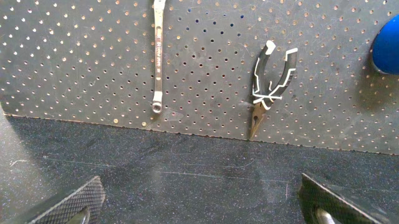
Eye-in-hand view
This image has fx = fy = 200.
**Question:** Which of the pliers at column 259, row 72 or the blue tape roll at column 386, row 37 is nearest the gripper's fingertips?
**Answer:** Closer one's the pliers.

**Question:** If the gripper were to line up with the wrench at column 158, row 56, would it shift left or right?
**Answer:** Left, no doubt.

**Question:** How far is the wrench at column 158, row 56 beyond where the jaws currently end, along the gripper axis? No need to be exact.
**Answer:** 24 cm ahead.

